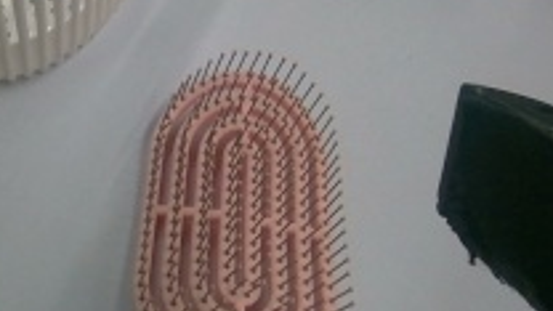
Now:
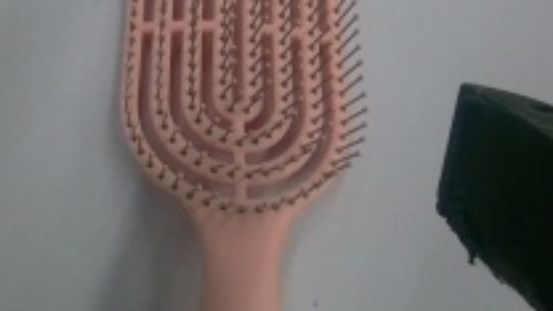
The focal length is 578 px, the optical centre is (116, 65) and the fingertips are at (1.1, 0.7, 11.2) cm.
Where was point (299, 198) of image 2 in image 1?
out of view
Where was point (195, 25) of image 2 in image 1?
[205, 212]
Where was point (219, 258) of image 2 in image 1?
out of view
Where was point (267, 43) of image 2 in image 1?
[266, 235]
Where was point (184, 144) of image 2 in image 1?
out of view
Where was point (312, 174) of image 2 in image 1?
out of view
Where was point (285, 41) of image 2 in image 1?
[282, 234]
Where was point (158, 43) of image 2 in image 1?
[171, 226]
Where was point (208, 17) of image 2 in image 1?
[216, 206]
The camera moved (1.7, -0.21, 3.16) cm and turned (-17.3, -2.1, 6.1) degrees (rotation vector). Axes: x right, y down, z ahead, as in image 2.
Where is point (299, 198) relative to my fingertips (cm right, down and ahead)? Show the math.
Match in image 1: out of view, so can't triangulate
Estimated depth ≈ 16.1 cm
Right of the camera = (x − centre x) × depth / focal length = (299 − 116) × 16.1 / 578 = 5.1 cm
Down from the camera = (y − centre y) × depth / focal length = (198 − 65) × 16.1 / 578 = 3.7 cm
Offset = (right, down, depth) − fingertips = (5.1, 3.7, 16.1) − (1.1, 0.7, 11.2) = (4.0, 3.0, 4.9) cm
Between the fingers? no
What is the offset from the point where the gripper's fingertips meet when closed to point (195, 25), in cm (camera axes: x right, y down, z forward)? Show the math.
Match in image 1: (205, 212)
Lens distortion: small
With the camera's turn undone = (205, 212) rotated by (17.3, 2.1, -6.1) degrees = (230, 24)
Parallax in x = 230 − 195 = 35 px
Pixels from centre = 230 − 116 = 114 px
Depth = (focal length × move right − pixels from centre × move ahead) / parallax = (578 × 1.7 − 114 × 3.16) / 35 = (982.6 − 360.24) / 35 = 622.36 / 35 = 17.8 cm
Right of the camera = (x − centre x) × depth / focal length = (195 − 116) × 17.8 / 578 = 2.4 cm
Down from the camera = (y − centre y) × depth / focal length = (25 − 65) × 17.8 / 578 = -1.2 cm
Offset = (right, down, depth) − fingertips = (2.4, -1.2, 17.8) − (1.1, 0.7, 11.2) = (1.3, -1.9, 6.6) cm
Between the fingers? no
